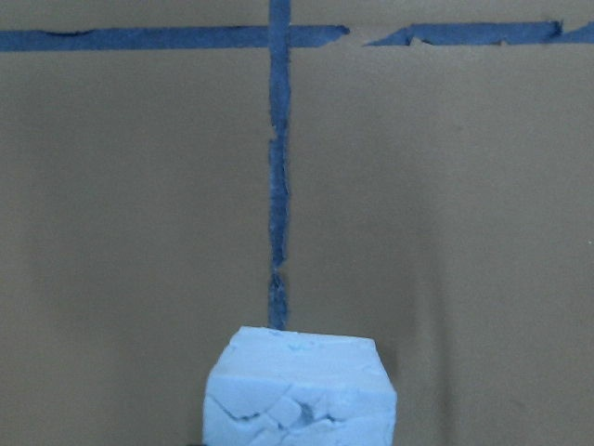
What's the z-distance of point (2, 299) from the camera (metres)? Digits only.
0.202
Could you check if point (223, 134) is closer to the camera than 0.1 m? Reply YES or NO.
NO
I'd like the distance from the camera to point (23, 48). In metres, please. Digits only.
0.202
